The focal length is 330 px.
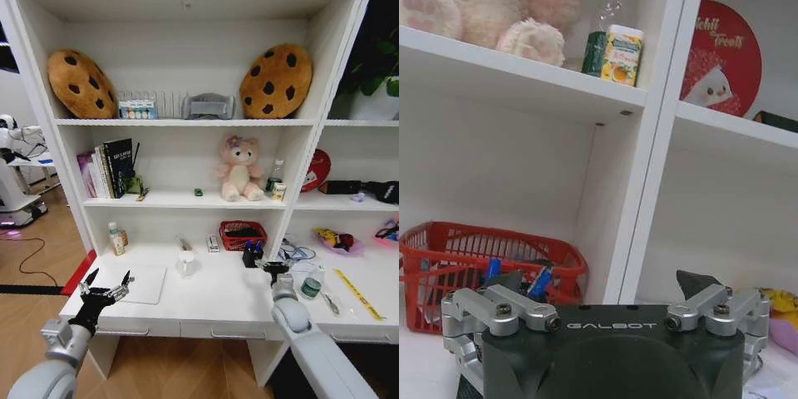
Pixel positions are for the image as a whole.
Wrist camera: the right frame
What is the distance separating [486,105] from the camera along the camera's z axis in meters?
0.542

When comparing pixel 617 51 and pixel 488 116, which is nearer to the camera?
pixel 617 51

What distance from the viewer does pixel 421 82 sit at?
0.461 metres

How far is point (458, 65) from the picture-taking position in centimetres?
33.2

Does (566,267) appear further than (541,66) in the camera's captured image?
Yes

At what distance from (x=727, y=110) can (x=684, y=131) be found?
164 millimetres

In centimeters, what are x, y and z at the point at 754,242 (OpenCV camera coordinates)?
(33.0, 9.3, 70.3)

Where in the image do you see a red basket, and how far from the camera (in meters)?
[490,266], 0.349 meters

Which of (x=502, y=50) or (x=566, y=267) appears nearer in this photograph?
(x=502, y=50)

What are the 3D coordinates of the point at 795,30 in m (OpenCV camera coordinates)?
(0.390, -0.336, 0.662)

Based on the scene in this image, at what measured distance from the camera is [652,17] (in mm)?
393

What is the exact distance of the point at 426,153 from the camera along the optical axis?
0.528m

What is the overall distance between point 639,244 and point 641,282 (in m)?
0.298

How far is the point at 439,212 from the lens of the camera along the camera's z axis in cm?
54.4

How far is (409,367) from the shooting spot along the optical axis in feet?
1.120

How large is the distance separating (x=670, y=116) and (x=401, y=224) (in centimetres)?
46.4

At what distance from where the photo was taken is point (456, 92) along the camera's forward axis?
485 mm

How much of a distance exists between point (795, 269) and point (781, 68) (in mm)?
430
